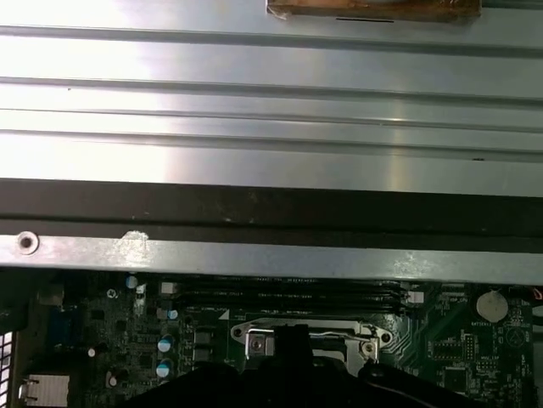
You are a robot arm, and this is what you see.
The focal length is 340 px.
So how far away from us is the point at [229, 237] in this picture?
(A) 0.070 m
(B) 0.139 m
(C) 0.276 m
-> (A) 0.070 m
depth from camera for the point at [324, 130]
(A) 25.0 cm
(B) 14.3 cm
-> (A) 25.0 cm
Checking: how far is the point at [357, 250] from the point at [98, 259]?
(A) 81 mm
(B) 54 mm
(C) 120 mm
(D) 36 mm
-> (B) 54 mm
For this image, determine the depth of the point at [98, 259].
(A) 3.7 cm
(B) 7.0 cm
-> (B) 7.0 cm
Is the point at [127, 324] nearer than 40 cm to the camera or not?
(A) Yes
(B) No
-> (A) Yes
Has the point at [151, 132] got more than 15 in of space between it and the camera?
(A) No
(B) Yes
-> (A) No
